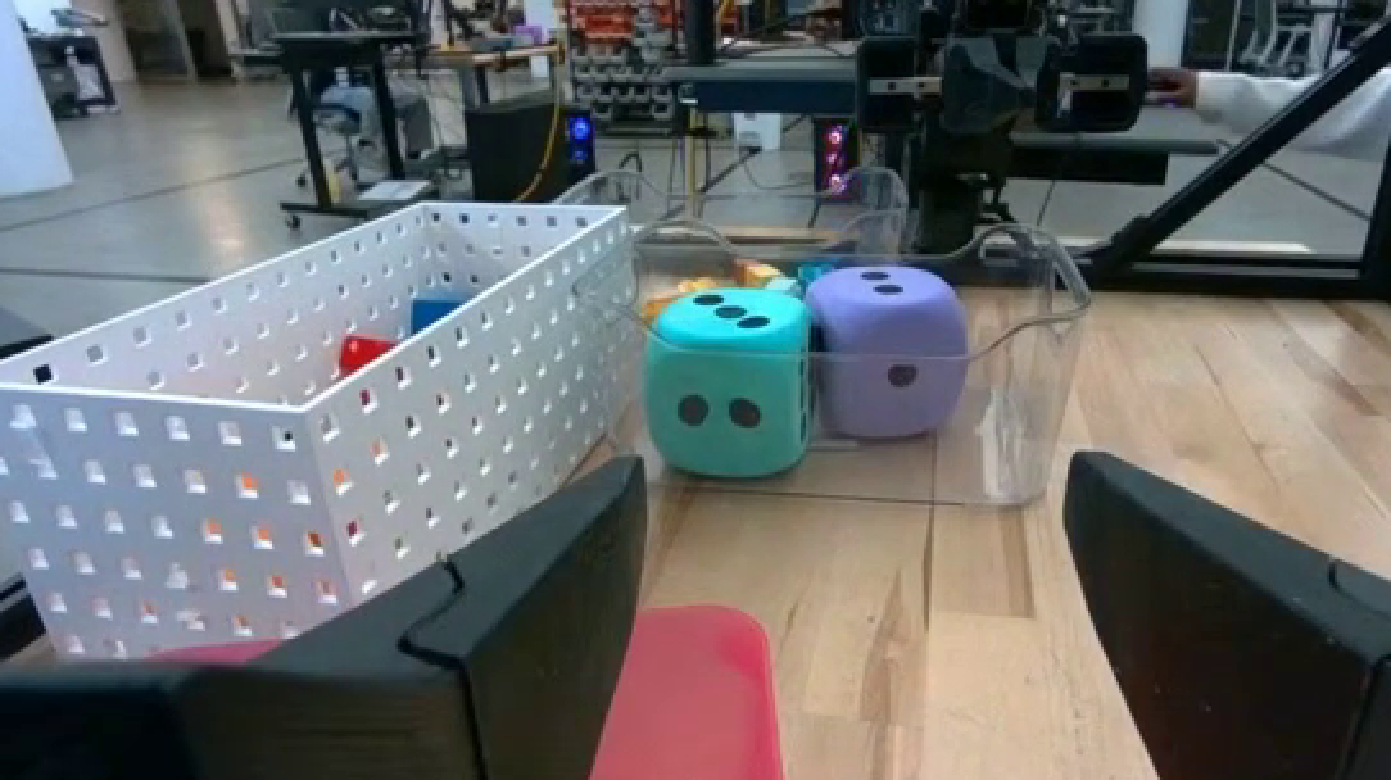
In reality, the teal die located at (x=725, y=355) is 8cm wide.
The image puts the purple die located at (x=886, y=309) at a depth of 45cm.
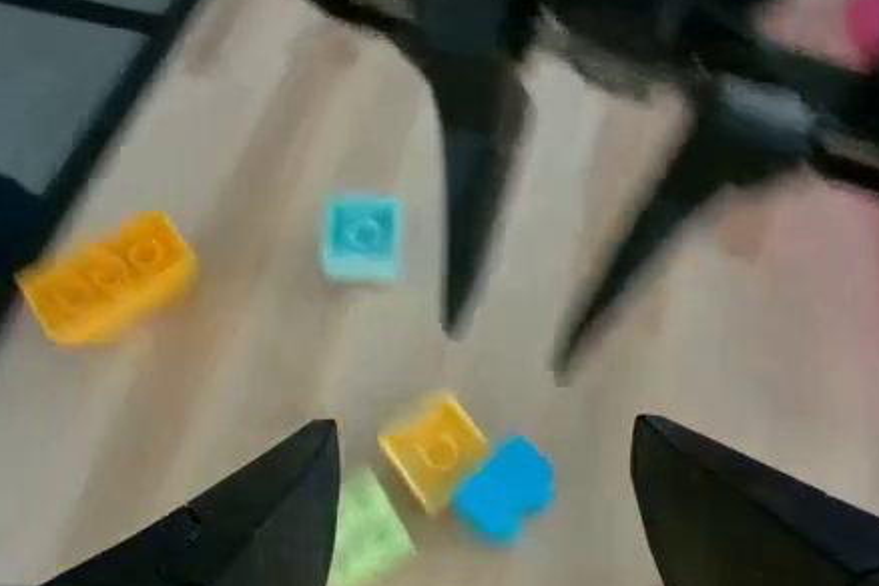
In reality, the small teal block located at (x=364, y=217) is 3cm wide.
The image puts the pale green block located at (x=372, y=538) at a depth of 22cm.
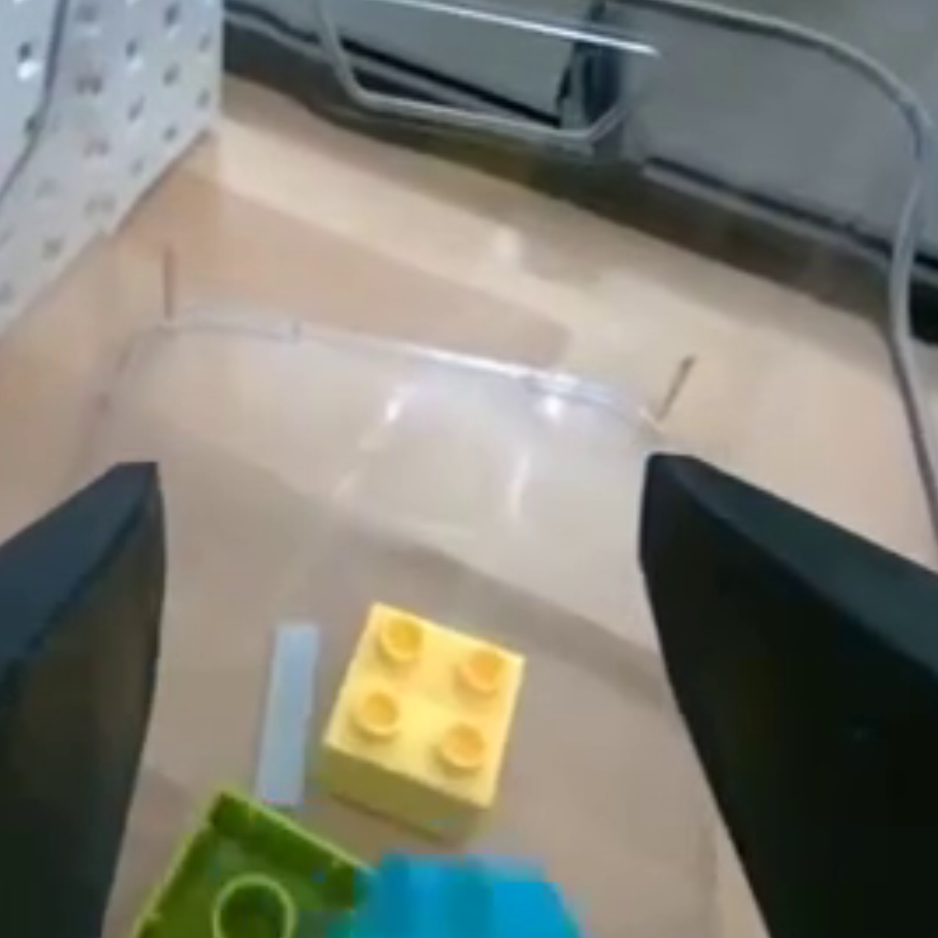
The image puts the green block located at (x=260, y=890) at a depth of 19cm.
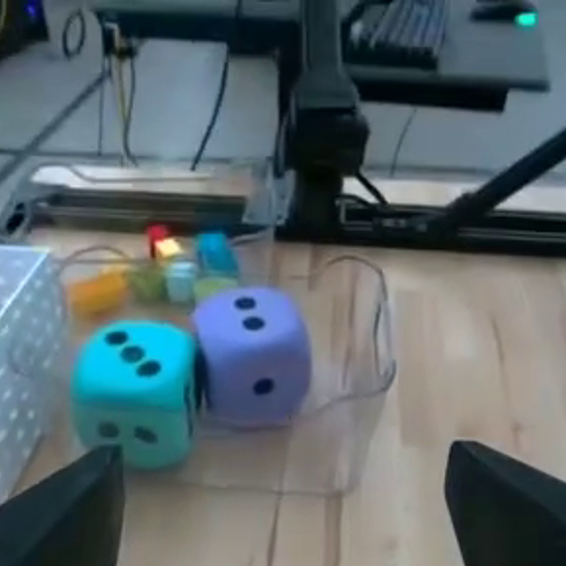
The image puts the yellow plastic block located at (x=94, y=293) at a depth of 65cm.
